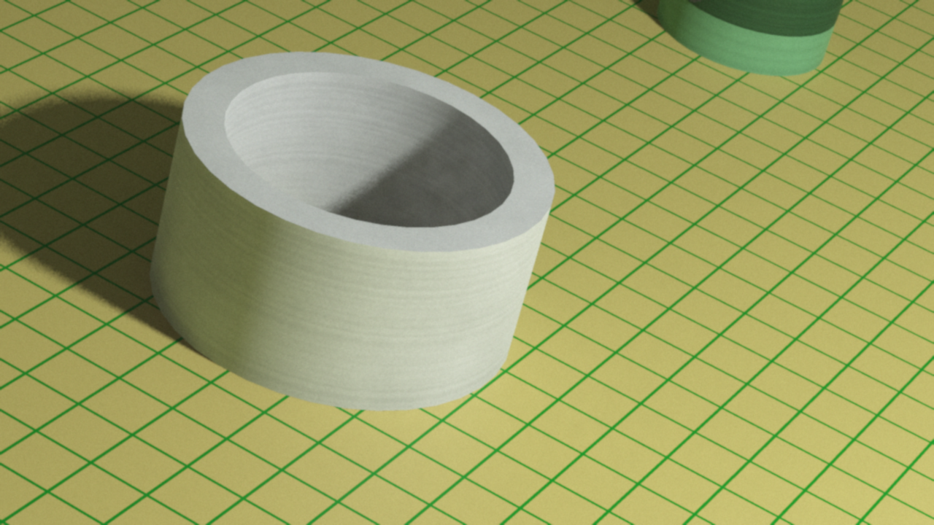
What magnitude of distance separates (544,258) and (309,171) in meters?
0.07

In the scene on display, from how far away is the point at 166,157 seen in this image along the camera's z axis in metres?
0.77

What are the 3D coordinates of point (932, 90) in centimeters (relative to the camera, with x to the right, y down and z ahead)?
(15.7, -5.8, 92.3)

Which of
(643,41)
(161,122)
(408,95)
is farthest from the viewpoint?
(643,41)

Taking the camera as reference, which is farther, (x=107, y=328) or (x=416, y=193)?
(x=416, y=193)

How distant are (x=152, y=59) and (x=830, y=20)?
234 mm

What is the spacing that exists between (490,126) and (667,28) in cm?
20.3

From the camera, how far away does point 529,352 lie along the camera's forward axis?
0.72 m

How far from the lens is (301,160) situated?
74.2 cm

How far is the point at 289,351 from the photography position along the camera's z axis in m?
0.68

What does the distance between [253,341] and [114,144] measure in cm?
11.3

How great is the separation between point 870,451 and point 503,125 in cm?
13.0

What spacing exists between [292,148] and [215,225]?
7.0cm

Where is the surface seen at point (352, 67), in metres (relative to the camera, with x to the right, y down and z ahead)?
(-0.031, -0.053, 0.734)

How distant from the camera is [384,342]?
2.211ft

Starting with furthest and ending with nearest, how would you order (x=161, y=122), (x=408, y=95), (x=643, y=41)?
(x=643, y=41) > (x=161, y=122) > (x=408, y=95)

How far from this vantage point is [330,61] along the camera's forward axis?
73.4 cm

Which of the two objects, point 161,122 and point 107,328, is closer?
point 107,328

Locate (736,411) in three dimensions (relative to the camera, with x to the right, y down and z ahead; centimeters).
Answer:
(7.2, 4.0, 72.4)

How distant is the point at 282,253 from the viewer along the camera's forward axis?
663 millimetres

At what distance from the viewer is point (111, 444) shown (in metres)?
0.65

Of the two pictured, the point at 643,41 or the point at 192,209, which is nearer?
the point at 192,209

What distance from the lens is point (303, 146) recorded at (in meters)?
0.74
